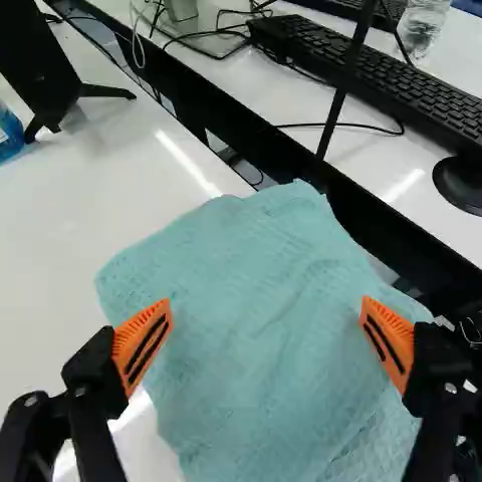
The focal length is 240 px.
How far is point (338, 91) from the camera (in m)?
0.22
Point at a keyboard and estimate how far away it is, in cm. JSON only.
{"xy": [461, 121], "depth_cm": 28.4}
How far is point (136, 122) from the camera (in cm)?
33.0
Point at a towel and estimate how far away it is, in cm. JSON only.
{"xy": [267, 384], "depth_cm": 16.2}
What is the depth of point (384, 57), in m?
0.37
